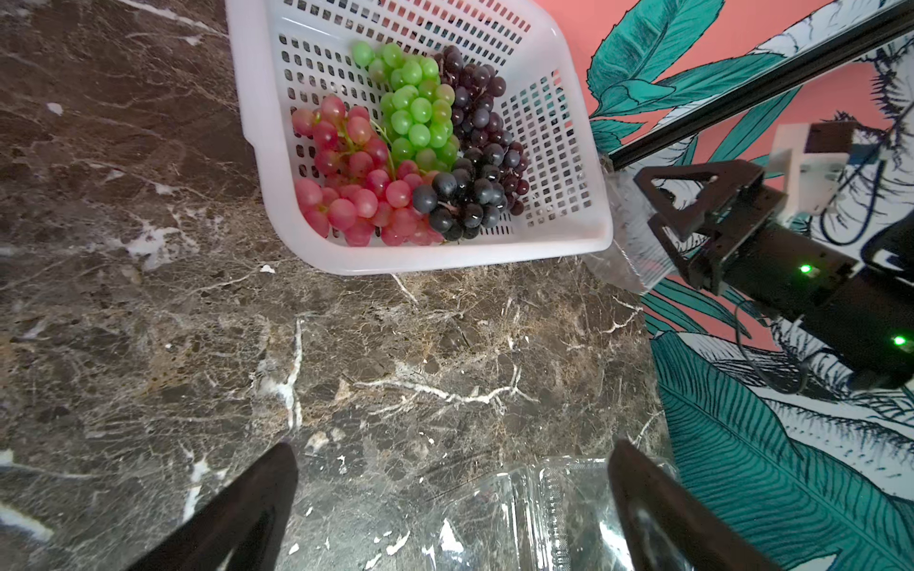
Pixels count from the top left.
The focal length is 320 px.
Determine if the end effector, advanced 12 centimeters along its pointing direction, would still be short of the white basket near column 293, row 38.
yes
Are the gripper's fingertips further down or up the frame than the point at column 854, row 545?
up
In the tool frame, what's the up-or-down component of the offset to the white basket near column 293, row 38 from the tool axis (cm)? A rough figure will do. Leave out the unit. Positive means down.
-13
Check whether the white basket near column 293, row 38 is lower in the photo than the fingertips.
no
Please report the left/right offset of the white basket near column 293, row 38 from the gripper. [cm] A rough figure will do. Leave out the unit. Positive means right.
-13
